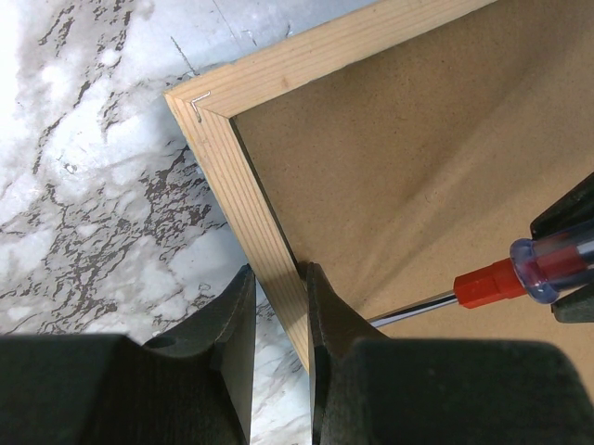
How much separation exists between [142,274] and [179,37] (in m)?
0.088

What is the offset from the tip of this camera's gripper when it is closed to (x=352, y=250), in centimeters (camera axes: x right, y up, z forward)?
(2.9, 0.9, 0.6)

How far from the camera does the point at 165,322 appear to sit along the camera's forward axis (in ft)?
0.502

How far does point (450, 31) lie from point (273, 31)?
66 millimetres

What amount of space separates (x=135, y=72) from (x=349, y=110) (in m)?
0.074

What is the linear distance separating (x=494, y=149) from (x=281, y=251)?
103mm

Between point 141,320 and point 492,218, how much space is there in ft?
0.534

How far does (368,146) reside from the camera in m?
0.140

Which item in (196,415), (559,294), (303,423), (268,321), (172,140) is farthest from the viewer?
(303,423)

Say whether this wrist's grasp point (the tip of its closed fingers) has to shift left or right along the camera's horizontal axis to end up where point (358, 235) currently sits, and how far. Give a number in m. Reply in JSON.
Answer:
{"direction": "right", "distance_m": 0.031}

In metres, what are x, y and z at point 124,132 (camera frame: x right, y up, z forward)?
(-0.060, 0.033, 0.124)

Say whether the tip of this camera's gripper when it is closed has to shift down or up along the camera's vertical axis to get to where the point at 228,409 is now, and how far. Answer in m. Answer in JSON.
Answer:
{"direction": "down", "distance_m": 0.025}

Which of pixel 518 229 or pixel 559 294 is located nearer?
pixel 559 294

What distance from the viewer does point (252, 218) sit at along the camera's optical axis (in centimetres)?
12.7

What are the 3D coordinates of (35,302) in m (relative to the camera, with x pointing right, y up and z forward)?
(-0.099, -0.029, 0.135)

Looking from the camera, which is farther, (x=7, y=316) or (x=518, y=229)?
(x=518, y=229)

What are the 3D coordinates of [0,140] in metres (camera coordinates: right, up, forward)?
(-0.096, 0.028, 0.115)

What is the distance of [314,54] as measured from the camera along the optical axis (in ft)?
0.374

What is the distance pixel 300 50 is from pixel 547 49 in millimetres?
109

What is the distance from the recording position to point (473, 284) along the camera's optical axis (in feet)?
0.385

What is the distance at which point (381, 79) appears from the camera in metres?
0.133

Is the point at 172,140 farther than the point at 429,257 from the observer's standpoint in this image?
No

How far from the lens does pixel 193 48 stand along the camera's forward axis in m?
0.121

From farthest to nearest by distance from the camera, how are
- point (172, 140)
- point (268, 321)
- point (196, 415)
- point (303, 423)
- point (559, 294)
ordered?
point (303, 423), point (268, 321), point (172, 140), point (559, 294), point (196, 415)

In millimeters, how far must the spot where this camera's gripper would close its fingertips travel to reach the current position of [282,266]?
13

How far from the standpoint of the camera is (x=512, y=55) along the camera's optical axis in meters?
0.144

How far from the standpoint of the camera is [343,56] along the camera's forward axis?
0.117 meters
